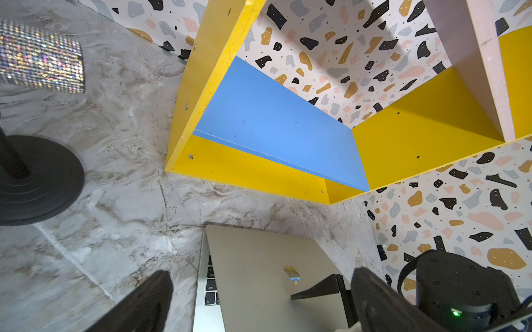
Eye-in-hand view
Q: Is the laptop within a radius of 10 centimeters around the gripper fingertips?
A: no
